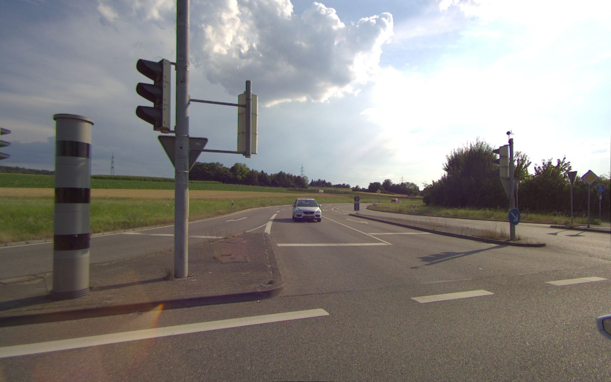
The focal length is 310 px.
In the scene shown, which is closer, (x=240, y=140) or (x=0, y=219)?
(x=240, y=140)

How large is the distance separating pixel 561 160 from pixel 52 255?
42262 millimetres

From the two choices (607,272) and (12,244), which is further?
(12,244)

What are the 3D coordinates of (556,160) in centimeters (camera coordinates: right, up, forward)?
(2645, 336, 3331)

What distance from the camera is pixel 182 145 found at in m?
5.41

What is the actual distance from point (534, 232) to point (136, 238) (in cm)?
1582

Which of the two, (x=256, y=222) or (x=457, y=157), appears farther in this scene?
(x=457, y=157)

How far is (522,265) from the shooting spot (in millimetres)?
7071

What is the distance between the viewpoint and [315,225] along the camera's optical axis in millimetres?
15582

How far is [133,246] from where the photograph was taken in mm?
8743

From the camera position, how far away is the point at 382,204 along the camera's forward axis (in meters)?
44.9

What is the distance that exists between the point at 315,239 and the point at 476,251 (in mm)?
4848

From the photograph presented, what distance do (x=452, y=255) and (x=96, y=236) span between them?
1134 centimetres

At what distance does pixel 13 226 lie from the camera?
10.4 metres

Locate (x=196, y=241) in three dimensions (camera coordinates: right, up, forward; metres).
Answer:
(-3.22, -1.35, 9.08)

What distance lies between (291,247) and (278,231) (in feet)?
12.3

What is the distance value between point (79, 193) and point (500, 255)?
9.20m

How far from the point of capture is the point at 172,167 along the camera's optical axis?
5.36 meters

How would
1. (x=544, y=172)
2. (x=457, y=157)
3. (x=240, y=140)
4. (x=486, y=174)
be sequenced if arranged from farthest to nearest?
(x=457, y=157)
(x=486, y=174)
(x=544, y=172)
(x=240, y=140)

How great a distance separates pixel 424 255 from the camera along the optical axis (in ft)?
26.5

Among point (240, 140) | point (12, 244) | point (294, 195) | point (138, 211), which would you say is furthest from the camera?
point (294, 195)

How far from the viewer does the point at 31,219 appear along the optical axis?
1106cm

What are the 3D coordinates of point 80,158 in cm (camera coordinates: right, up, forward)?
(-312, 47, 430)
